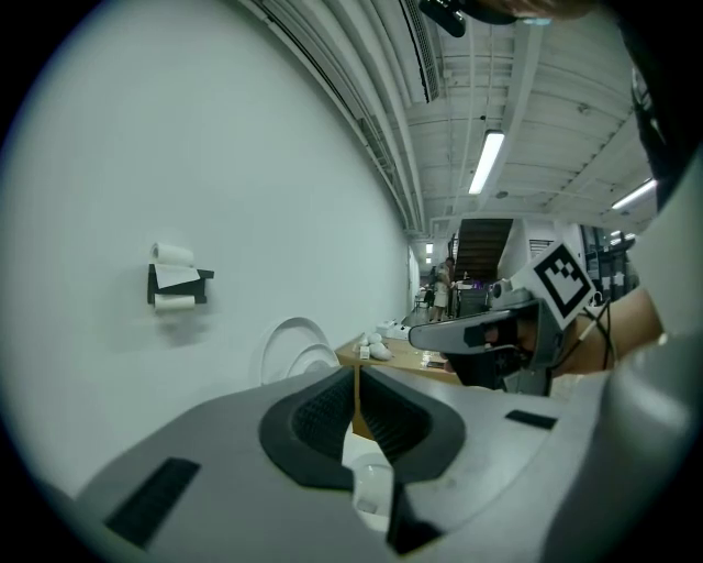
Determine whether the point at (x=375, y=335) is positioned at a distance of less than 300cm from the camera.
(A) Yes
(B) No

A

